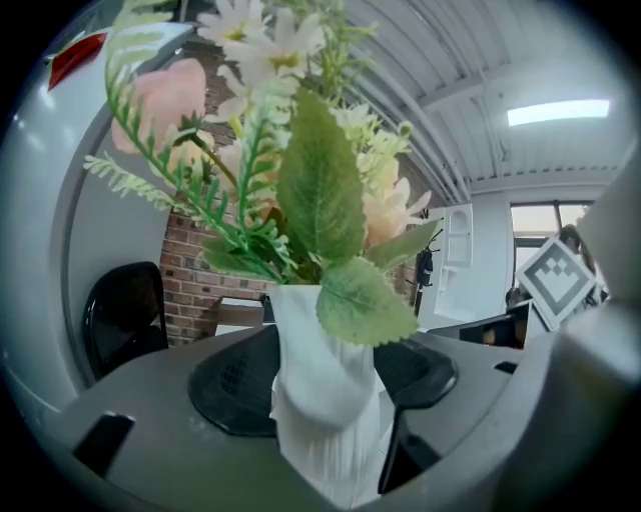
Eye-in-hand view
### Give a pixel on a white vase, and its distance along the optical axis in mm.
(316, 329), 68mm

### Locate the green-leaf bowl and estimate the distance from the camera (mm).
not visible

